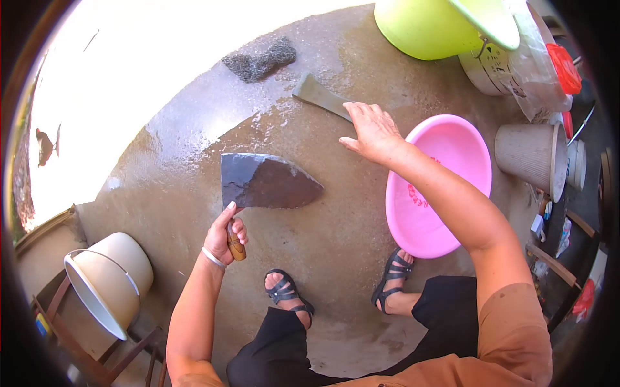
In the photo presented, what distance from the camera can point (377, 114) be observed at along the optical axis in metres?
0.320

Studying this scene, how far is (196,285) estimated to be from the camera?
0.281m

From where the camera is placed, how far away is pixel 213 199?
485 mm

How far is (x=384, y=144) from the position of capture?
291 millimetres

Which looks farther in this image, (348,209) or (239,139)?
(348,209)

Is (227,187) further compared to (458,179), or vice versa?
(227,187)

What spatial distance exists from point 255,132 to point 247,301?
0.548 m

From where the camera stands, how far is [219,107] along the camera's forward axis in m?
0.421

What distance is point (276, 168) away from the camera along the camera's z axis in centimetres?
42.1

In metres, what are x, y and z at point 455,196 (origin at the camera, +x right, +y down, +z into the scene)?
(0.200, 0.000, 0.222)

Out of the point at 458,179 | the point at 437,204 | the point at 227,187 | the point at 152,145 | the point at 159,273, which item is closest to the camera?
the point at 458,179

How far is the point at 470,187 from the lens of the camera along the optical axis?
217mm

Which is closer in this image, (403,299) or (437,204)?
(437,204)

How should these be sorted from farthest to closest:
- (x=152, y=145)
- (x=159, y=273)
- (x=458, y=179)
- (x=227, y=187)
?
(x=159, y=273) > (x=152, y=145) > (x=227, y=187) > (x=458, y=179)

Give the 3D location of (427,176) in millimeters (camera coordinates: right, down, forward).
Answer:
(166, -30, 250)

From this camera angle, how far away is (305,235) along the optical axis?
53.8 centimetres

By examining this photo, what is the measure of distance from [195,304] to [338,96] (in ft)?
1.699

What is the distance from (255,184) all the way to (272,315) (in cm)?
28.6

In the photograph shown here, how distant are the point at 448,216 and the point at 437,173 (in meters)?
0.065

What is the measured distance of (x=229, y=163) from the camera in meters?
0.385

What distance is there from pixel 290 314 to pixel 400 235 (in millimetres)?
317

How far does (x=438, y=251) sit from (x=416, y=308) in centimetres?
16.4

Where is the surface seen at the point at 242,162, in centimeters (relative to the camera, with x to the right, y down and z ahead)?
(-14.7, -7.3, 39.5)
